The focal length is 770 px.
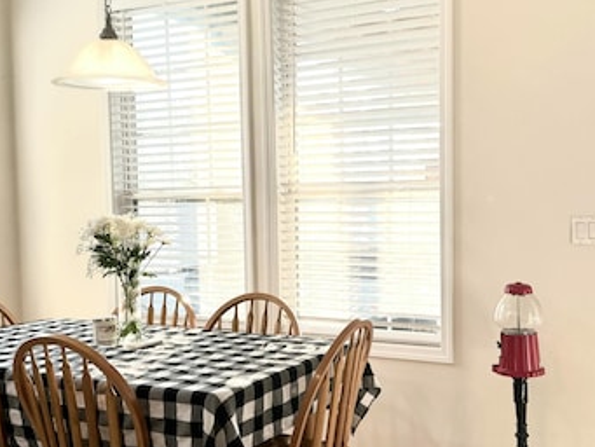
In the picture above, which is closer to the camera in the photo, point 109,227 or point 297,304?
point 109,227

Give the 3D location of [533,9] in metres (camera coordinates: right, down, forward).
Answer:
(0.99, -0.90, 3.22)

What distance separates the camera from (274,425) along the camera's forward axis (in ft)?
8.10

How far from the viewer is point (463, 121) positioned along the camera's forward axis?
3.38 m

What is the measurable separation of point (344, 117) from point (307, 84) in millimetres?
268

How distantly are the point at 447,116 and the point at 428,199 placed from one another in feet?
1.30

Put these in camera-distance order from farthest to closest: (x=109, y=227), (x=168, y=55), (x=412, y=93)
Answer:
(x=168, y=55) → (x=412, y=93) → (x=109, y=227)

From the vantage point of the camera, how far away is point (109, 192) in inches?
177

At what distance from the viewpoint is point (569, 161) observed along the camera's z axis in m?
3.15

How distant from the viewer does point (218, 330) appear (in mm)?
3283

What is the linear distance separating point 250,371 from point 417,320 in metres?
1.29

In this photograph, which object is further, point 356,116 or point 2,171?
point 2,171

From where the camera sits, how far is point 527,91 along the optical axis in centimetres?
323

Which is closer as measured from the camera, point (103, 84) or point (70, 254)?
point (103, 84)

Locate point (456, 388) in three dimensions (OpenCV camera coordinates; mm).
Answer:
(722, 750, 3435)

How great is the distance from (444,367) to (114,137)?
7.55ft

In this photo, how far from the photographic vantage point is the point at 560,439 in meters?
3.20

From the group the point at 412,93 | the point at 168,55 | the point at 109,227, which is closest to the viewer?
the point at 109,227

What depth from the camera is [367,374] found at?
9.60 feet

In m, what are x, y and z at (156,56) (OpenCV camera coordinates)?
(-0.77, -0.91, 4.32)

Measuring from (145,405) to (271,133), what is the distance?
1941 millimetres

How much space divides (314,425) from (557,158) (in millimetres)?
1592

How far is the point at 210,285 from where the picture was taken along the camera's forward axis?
4171 millimetres
